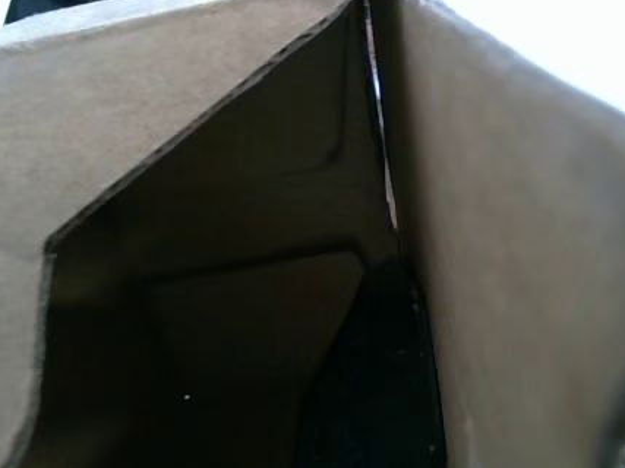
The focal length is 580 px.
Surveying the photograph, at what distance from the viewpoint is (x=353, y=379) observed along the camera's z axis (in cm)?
6.7

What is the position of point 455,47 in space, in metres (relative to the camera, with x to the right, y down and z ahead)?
(0.015, -0.020, 0.060)

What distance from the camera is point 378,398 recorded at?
6.5 centimetres

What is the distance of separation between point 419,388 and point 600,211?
3.2 centimetres

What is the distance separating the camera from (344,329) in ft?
0.251

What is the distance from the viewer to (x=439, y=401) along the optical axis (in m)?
0.065

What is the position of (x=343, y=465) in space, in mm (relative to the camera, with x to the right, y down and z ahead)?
(3, 25, 62)

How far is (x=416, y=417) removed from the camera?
0.064m

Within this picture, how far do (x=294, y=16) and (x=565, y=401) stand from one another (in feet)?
0.134

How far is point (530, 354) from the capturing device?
5.1 centimetres

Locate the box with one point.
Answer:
(155, 230)

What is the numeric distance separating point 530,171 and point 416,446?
0.033m

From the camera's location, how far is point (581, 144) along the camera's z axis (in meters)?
0.042

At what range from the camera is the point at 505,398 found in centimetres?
5.7

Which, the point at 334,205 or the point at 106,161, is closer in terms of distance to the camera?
the point at 106,161

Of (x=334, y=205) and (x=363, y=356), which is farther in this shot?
(x=334, y=205)

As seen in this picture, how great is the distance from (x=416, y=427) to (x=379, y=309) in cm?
1.7
